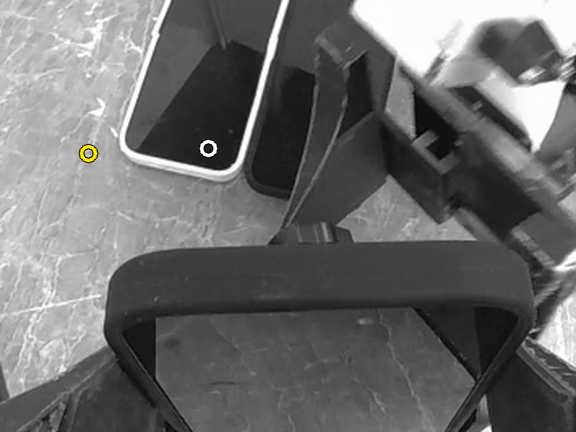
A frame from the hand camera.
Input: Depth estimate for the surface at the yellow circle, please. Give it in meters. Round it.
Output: 0.40
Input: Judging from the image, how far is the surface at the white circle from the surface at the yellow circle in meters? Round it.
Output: 0.07
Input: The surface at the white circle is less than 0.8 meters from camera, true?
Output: yes
